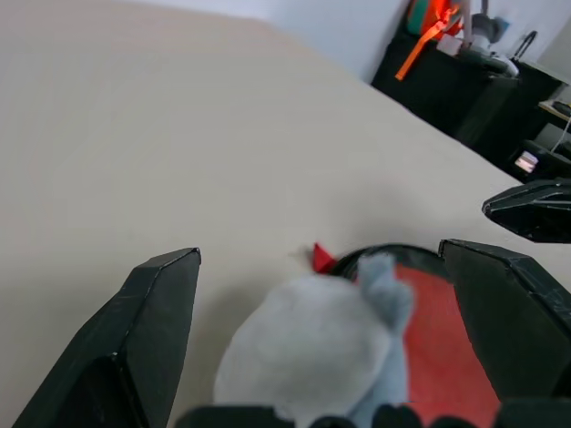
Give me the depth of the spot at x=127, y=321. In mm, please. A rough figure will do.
around 64 millimetres

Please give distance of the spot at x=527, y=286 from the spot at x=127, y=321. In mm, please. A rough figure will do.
around 77 millimetres

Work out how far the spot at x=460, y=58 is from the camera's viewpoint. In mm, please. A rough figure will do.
around 948 millimetres

